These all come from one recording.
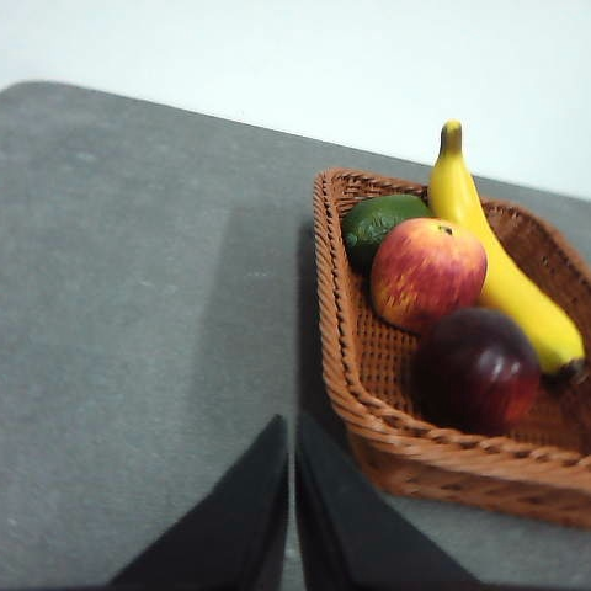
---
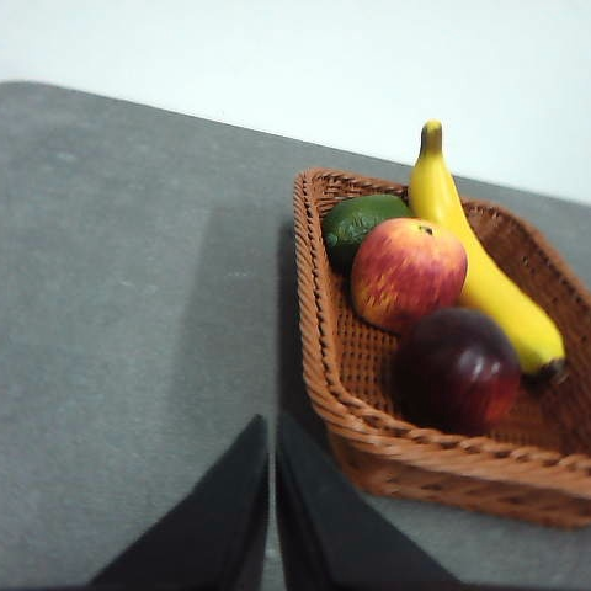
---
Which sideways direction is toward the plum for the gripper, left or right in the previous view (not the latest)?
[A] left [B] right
B
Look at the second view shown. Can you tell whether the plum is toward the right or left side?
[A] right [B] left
A
